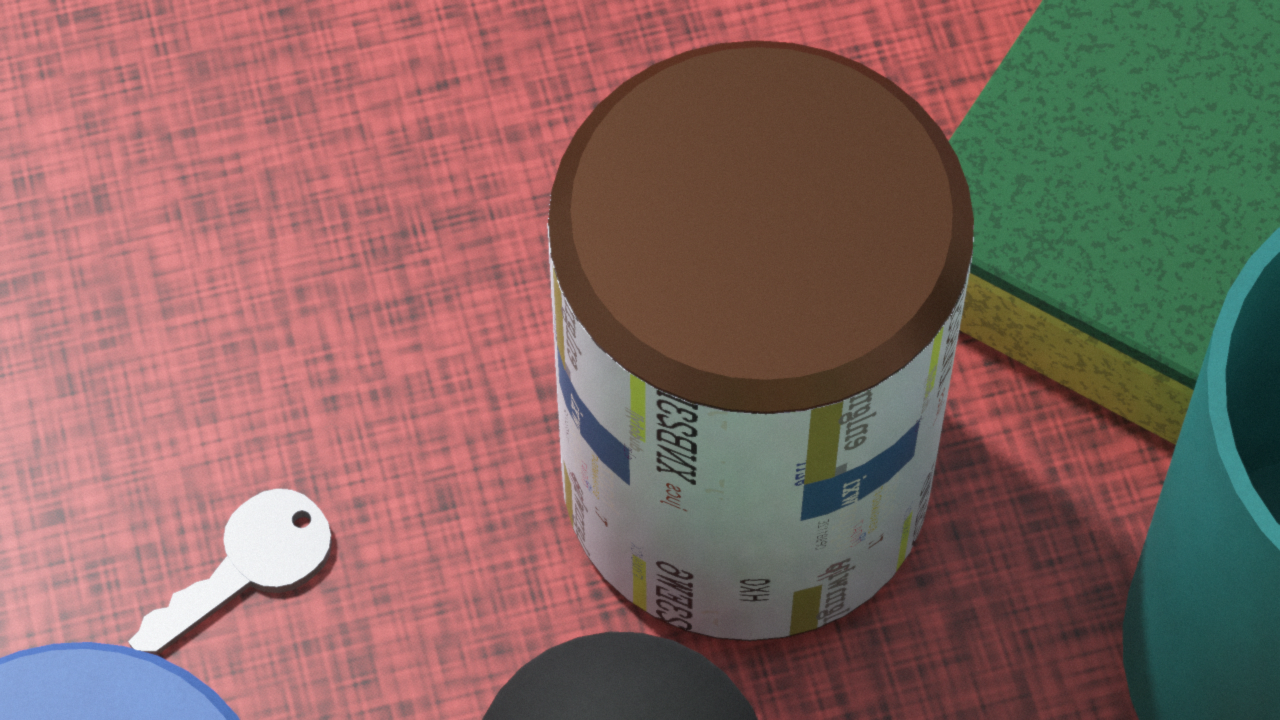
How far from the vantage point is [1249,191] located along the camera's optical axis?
2.174ft

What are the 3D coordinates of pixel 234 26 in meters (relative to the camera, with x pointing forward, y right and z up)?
(0.719, -0.088, 0.072)

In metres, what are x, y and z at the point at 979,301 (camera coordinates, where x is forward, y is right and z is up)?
(0.667, 0.068, 0.012)

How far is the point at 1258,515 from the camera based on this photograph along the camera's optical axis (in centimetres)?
54.2

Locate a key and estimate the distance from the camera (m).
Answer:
[247, 563], 0.657 m

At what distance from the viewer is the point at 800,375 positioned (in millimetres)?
556

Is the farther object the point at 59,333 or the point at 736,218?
the point at 59,333

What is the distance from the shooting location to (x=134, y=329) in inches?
26.97

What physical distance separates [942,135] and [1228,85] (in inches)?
4.53

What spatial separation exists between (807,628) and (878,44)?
0.14m

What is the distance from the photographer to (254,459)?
2.203 ft

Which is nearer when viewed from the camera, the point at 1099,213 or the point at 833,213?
the point at 833,213

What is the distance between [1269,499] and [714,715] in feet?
0.45

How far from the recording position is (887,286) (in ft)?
1.85

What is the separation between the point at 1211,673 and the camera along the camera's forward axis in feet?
1.95

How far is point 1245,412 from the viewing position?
63.2 cm

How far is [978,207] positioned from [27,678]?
228 millimetres

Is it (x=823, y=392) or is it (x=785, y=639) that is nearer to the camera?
(x=823, y=392)
